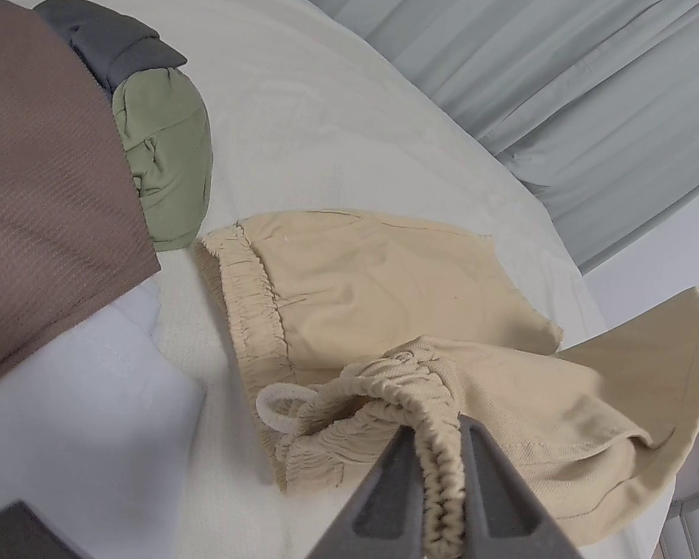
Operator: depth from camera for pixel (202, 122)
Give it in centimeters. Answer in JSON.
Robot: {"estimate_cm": 21.9}
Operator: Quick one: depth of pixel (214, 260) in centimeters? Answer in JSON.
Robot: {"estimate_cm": 19.2}
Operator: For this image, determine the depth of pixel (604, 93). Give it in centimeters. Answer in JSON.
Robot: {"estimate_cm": 85.4}
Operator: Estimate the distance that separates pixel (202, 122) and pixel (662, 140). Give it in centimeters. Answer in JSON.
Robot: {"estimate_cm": 191.8}
